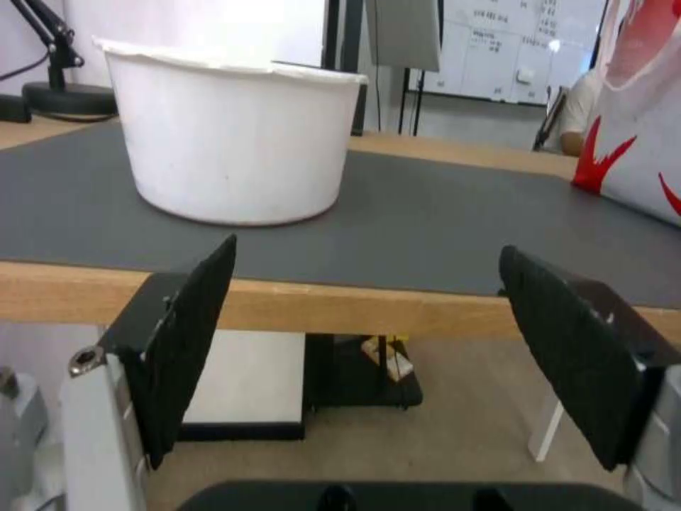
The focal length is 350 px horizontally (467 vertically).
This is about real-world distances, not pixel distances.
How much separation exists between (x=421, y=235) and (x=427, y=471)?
3.290 feet

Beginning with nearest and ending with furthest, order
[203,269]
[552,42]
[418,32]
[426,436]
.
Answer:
1. [203,269]
2. [426,436]
3. [418,32]
4. [552,42]

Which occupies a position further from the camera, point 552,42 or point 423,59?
point 552,42

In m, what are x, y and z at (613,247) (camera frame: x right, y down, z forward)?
(0.285, -0.006, 0.359)

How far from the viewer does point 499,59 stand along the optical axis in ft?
9.334

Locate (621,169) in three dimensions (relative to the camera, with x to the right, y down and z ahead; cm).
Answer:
(39.7, -9.1, 48.5)

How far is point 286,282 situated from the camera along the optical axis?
0.788ft

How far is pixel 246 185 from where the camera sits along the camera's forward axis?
0.272 m

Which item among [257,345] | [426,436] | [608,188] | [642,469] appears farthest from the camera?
[426,436]

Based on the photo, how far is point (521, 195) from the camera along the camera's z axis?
488 millimetres

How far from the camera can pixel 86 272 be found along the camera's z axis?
0.222 m

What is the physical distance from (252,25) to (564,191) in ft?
2.193

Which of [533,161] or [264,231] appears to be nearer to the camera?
[264,231]

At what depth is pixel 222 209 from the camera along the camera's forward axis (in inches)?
10.85

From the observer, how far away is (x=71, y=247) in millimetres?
236

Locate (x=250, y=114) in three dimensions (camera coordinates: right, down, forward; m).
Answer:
(-0.065, -0.076, 0.248)

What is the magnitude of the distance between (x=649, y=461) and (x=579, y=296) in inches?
1.20

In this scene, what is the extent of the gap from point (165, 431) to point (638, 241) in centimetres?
47.8

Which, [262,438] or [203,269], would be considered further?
[262,438]

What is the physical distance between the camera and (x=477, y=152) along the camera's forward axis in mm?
733

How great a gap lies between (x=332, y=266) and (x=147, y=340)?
0.187 m

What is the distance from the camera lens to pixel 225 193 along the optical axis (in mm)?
270

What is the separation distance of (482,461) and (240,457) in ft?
2.691
